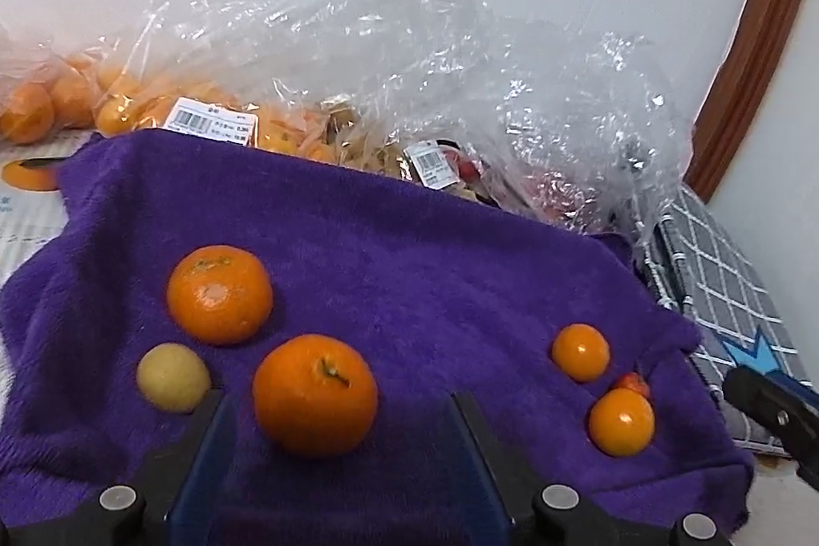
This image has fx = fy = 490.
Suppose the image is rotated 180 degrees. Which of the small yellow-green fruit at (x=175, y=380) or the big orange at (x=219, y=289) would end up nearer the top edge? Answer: The small yellow-green fruit
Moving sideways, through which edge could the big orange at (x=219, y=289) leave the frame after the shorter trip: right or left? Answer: Left
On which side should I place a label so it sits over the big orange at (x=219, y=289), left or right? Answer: Left
